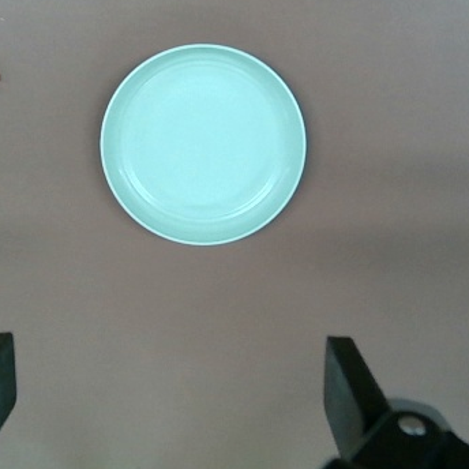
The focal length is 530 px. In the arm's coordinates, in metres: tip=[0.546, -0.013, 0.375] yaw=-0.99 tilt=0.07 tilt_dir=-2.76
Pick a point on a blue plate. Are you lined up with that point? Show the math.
Blue plate: at (203, 132)
Where the gripper would land: (199, 146)
Offset right in the image ≈ 0.004 m
Offset up in the image ≈ 0.014 m
Image right, in the arm's axes = (cos(yaw), sin(yaw)) = (cos(-0.99), sin(-0.99)) = (0.549, -0.836)
Image up, in the arm's axes = (-sin(yaw), cos(yaw)) = (0.836, 0.549)
Move = offset right × image right + offset up × image up = 0.004 × (0.549, -0.836) + 0.014 × (0.836, 0.549) = (0.014, 0.004) m
New position = tip + move = (0.546, -0.013) + (0.014, 0.004) = (0.560, -0.009) m
Length of the move = √(0.014² + 0.004²) = 0.015 m
Lined up (within 0.02 m)? 0.015 < 0.02, so yes
